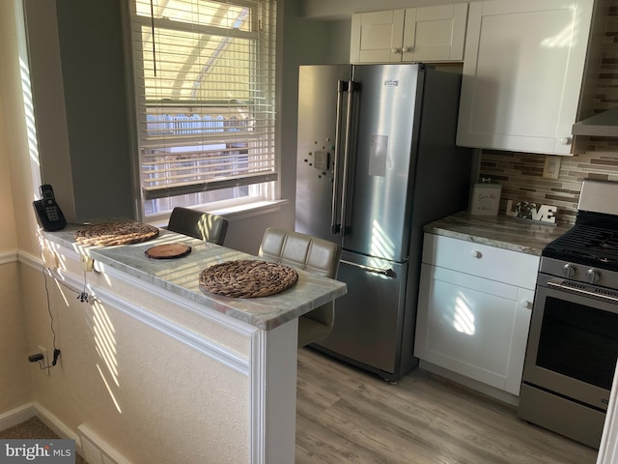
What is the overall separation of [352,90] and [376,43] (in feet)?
1.87

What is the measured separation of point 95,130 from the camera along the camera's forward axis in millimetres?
2584

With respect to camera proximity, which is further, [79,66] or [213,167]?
[213,167]

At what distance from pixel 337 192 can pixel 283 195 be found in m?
0.90

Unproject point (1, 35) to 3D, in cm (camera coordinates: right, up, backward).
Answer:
(-125, 80, -204)

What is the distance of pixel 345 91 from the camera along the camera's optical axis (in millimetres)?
2779

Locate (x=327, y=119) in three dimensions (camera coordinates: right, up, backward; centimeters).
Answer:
(11, 65, -290)

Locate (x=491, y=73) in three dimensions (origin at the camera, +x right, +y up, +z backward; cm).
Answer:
(97, 84, -268)

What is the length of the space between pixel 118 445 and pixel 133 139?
1550 millimetres

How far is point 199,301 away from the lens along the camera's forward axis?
1479 mm

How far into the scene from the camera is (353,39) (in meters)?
3.21

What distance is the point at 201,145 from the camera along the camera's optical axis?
3131 mm

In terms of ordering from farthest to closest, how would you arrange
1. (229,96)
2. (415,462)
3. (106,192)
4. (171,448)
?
(229,96)
(106,192)
(415,462)
(171,448)

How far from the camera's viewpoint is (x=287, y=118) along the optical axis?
11.9 ft

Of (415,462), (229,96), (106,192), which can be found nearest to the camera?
(415,462)

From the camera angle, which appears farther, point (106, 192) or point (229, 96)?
point (229, 96)

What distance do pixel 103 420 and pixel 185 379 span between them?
0.72 m

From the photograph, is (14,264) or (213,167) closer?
(14,264)

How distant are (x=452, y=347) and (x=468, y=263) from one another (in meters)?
0.51

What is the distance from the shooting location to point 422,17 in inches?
113

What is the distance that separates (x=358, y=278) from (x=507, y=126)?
1161mm

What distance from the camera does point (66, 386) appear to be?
2309 millimetres

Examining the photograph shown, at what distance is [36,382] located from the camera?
2.50 metres
